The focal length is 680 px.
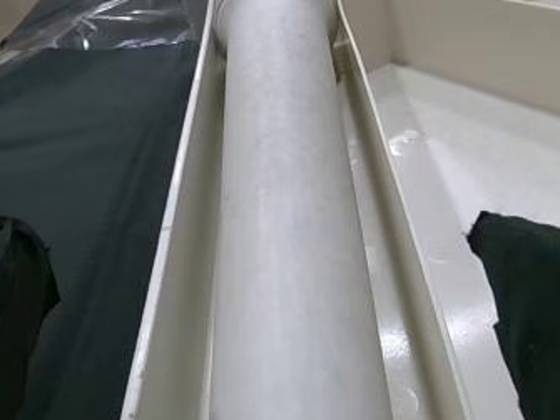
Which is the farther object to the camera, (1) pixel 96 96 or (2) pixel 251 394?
(1) pixel 96 96

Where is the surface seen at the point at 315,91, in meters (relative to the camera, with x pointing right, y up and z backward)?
(0.011, 0.035, -0.202)

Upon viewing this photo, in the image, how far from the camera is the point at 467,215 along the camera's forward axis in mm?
196

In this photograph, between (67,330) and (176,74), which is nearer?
(67,330)

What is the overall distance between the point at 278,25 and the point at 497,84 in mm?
79

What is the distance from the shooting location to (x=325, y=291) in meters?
0.135

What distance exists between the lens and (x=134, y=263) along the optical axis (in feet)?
0.712

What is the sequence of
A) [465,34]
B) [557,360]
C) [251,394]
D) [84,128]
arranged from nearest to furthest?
1. [557,360]
2. [251,394]
3. [465,34]
4. [84,128]

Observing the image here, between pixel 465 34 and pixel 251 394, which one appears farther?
pixel 465 34

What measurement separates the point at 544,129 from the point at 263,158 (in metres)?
0.100

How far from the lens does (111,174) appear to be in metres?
0.270

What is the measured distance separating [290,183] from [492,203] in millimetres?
68

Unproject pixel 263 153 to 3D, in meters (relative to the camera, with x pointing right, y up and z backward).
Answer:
(-0.004, 0.014, -0.175)

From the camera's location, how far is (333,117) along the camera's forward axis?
7.72 inches

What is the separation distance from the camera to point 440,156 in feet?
0.728

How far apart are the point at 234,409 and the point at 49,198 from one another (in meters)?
0.176

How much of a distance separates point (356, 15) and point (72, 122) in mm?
144

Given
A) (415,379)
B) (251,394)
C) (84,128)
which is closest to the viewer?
(251,394)

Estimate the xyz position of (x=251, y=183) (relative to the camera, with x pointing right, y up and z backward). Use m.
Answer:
(-0.007, 0.006, -0.167)

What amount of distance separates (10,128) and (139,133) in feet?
0.281

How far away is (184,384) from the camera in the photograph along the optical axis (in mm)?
146

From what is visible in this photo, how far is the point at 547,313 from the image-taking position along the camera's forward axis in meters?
0.088

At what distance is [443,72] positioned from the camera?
0.262 m
